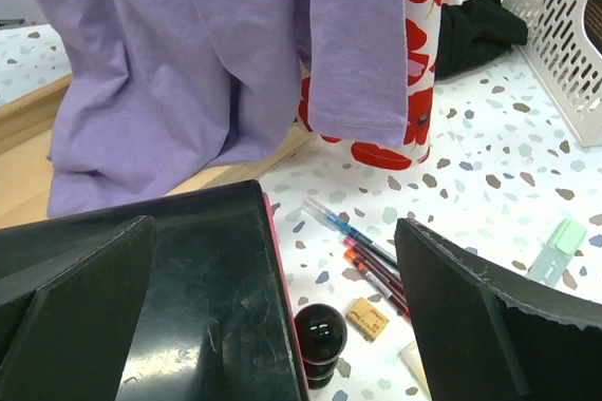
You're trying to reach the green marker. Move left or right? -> The green marker lies to the gripper's right.
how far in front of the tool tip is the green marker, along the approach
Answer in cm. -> For the fingertips to be even with the green marker, the arm must advance 10.1 centimetres.
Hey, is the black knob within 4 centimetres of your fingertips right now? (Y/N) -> N.
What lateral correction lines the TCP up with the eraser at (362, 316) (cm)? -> The off-center distance of the eraser at (362, 316) from the gripper centerline is 6.5 centimetres right.
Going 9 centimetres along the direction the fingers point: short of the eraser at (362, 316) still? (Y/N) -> N.
